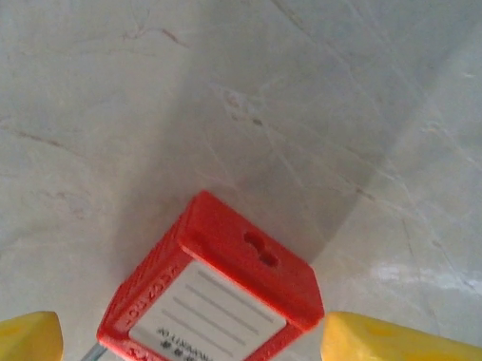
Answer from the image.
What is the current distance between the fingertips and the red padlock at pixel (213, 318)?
roughly 0.009 metres

